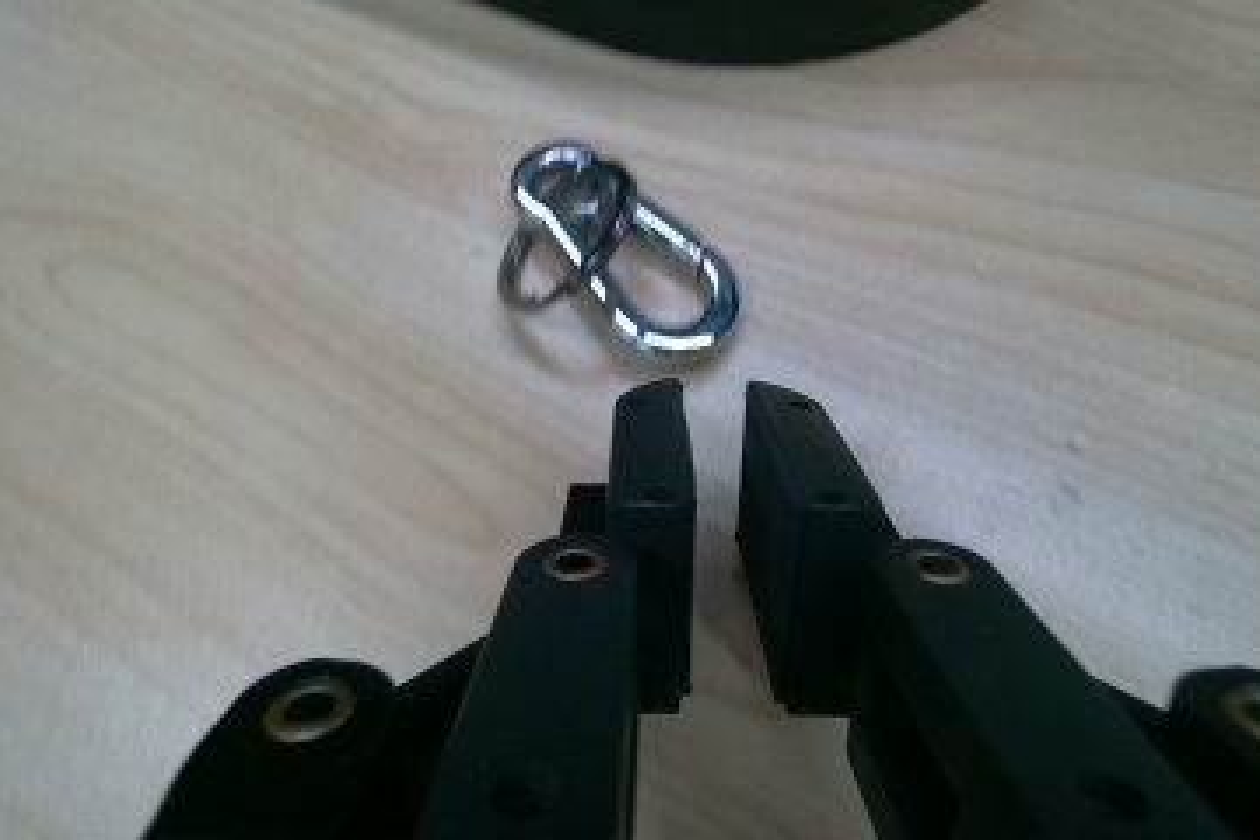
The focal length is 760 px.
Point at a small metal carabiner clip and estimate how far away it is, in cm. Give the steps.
Location: (582, 201)
Opposite edges: (524, 217), (735, 291)
Size in pixels = sqrt((735 - 524)^2 + (291 - 217)^2) = 224 px
Physical size ≈ 4.0 cm
Depth = focal length * physical size / size in pixels = 760 * 4.0 / 224 = 13.6 cm
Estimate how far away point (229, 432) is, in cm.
12.7
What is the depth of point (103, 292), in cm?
14.0
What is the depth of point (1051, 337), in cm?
12.4
